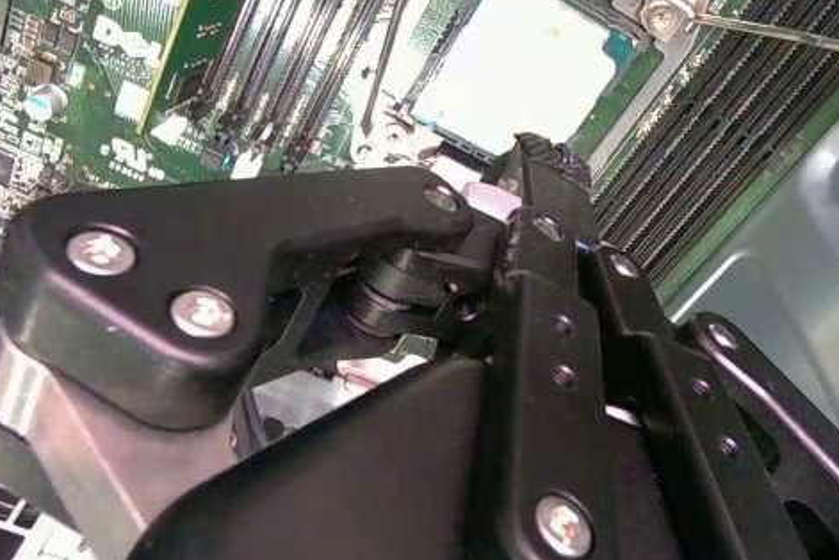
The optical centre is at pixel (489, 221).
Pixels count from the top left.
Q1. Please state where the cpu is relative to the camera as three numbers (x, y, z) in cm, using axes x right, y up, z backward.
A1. (1.1, 4.4, -19.6)

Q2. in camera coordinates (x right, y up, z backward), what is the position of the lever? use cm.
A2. (8.5, 5.2, -19.6)

